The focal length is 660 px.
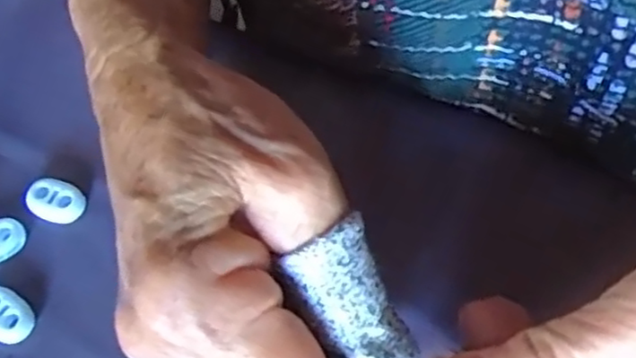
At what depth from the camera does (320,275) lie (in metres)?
0.159

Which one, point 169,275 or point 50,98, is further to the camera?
point 50,98

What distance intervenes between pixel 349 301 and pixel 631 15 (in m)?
0.104

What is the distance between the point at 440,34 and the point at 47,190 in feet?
0.481

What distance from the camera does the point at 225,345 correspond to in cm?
14.5

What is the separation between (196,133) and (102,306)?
9.6 cm

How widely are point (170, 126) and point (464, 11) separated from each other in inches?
3.86

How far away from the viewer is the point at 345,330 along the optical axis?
6.43 inches

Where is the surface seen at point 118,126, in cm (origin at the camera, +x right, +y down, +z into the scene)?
(-5.2, -1.4, 16.7)

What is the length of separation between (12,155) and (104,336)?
86 millimetres

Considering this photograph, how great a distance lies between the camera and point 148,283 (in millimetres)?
142

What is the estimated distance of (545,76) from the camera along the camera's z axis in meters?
0.221

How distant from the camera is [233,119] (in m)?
0.161

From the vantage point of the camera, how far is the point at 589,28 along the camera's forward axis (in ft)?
0.648

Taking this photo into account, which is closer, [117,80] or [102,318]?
[117,80]

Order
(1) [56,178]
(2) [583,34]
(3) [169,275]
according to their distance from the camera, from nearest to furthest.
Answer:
1. (3) [169,275]
2. (2) [583,34]
3. (1) [56,178]

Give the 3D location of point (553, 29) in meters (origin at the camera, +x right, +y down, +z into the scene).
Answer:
(0.068, -0.043, 0.205)

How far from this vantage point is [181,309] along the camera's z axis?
141mm

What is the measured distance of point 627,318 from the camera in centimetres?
15.3

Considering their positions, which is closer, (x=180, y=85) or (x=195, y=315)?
(x=195, y=315)

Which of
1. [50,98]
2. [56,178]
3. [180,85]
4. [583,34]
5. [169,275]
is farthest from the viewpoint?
[50,98]

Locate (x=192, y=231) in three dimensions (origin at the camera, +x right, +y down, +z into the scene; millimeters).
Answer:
(-29, 12, 148)

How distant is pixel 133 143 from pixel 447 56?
0.367ft
